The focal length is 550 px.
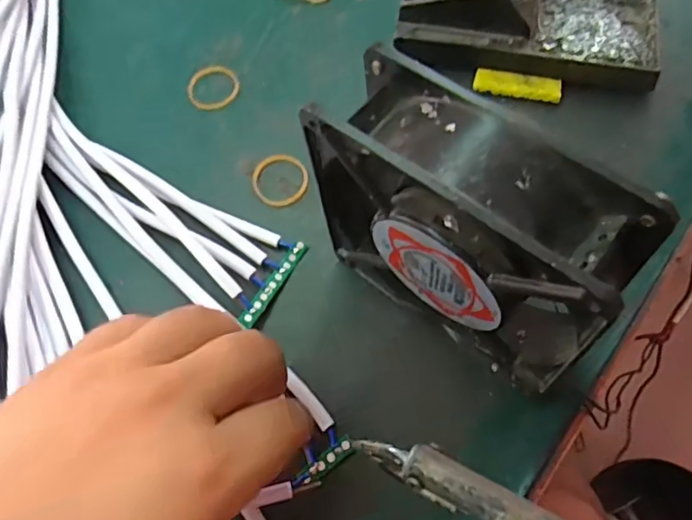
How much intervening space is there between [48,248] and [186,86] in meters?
0.13

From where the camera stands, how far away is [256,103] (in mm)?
342

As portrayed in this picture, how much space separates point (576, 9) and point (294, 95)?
0.637ft

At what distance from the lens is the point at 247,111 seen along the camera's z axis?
0.34m

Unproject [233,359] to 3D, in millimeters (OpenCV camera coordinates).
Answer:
(-38, 33, 195)

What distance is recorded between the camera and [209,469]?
16.7cm

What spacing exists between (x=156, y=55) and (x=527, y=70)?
0.24 meters

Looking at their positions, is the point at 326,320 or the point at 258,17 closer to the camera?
the point at 326,320

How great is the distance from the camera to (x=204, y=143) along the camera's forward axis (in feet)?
1.07

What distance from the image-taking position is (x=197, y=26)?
37.5 cm

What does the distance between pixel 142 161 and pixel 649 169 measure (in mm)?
287

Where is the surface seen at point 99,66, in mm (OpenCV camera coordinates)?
(-155, -123, 360)

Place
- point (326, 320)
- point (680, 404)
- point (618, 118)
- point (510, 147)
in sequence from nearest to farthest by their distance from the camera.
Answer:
point (510, 147) < point (326, 320) < point (618, 118) < point (680, 404)

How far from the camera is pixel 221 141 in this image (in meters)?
0.33

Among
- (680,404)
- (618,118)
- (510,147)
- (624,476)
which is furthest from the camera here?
(680,404)

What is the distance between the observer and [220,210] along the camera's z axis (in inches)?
11.95

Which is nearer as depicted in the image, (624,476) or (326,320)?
(326,320)

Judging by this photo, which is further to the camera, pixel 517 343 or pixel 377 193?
pixel 517 343

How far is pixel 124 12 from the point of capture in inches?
15.02

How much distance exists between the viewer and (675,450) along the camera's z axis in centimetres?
130.8

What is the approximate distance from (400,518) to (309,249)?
0.13 meters

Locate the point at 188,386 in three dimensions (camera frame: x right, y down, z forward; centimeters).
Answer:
(-4.8, 3.8, 17.9)

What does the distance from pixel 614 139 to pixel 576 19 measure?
0.293 feet
